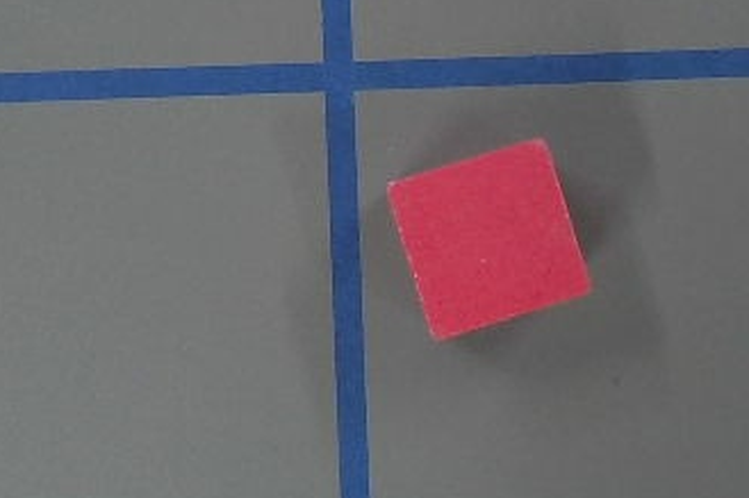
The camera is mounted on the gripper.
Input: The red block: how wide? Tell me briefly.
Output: It measures about 48 mm.
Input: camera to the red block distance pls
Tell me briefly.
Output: Maybe 309 mm.
